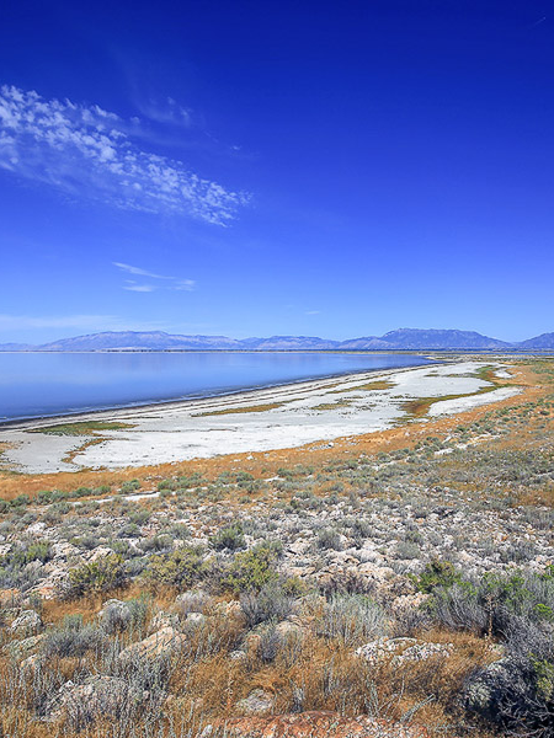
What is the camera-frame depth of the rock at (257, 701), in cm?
367.4
